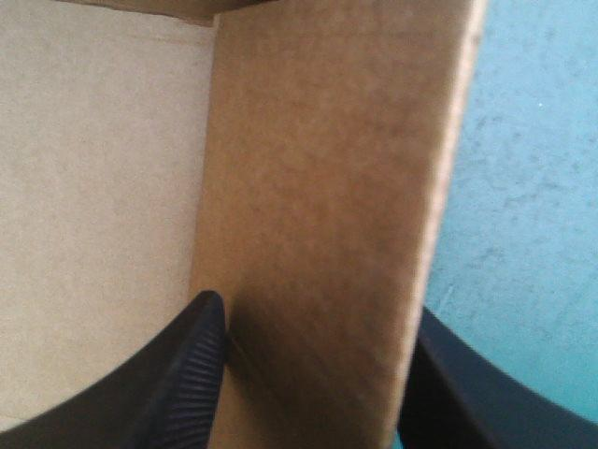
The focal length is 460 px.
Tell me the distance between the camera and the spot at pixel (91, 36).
16.7 cm

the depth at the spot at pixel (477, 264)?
17.3 cm

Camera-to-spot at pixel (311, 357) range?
9.4 cm

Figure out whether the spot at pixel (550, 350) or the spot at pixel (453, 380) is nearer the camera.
The spot at pixel (453, 380)

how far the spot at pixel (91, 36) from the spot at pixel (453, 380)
16.1 cm

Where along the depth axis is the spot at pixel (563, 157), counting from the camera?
16.5 cm

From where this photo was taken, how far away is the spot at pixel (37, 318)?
18.5 cm

